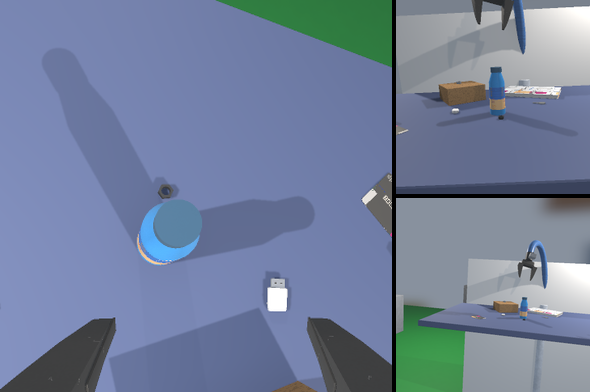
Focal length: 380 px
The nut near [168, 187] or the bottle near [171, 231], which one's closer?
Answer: The bottle.
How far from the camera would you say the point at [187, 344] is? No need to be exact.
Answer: 14 inches.
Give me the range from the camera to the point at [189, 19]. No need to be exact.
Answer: 16 inches.
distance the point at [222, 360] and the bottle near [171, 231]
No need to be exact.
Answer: 7 inches.
